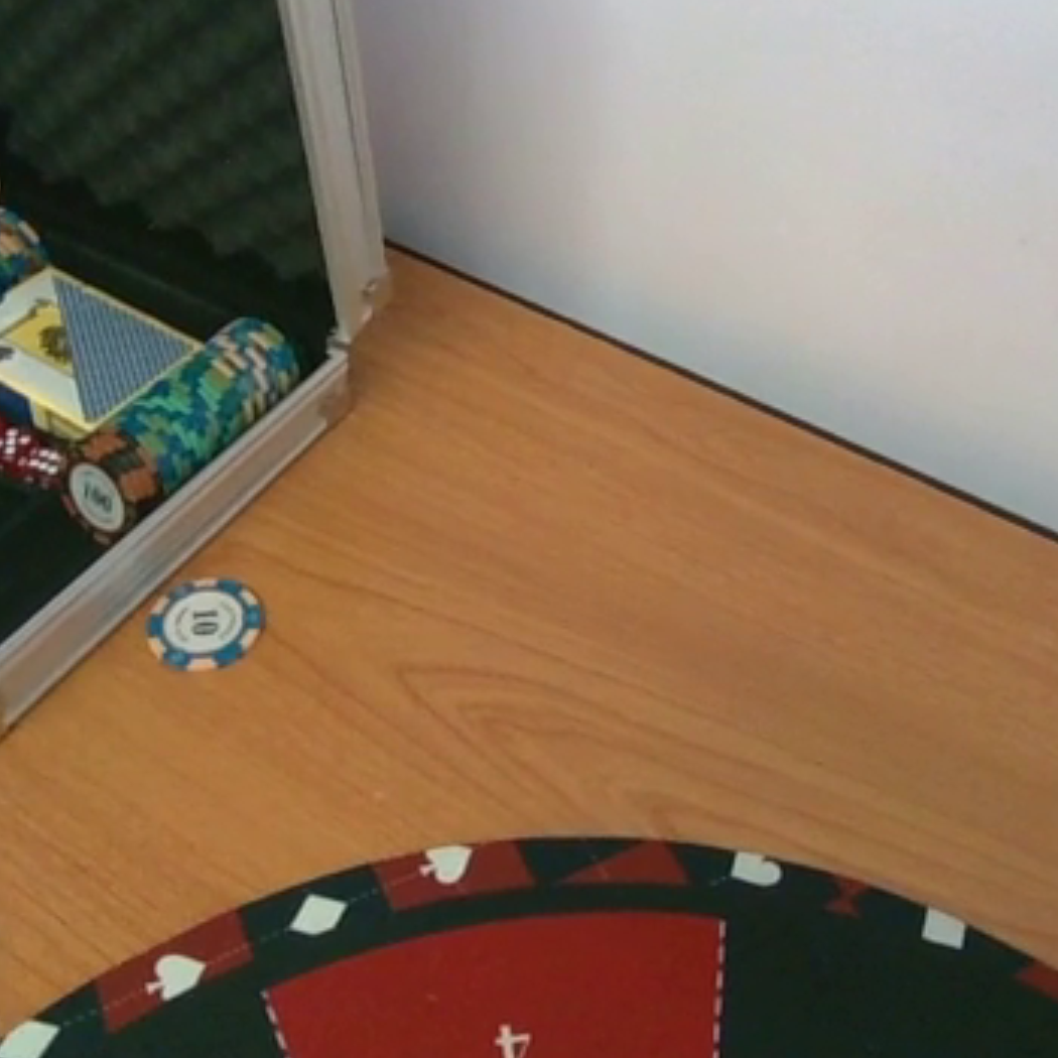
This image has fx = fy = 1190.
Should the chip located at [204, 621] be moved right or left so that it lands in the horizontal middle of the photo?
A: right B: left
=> A
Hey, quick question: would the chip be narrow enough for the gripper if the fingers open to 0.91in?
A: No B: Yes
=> A
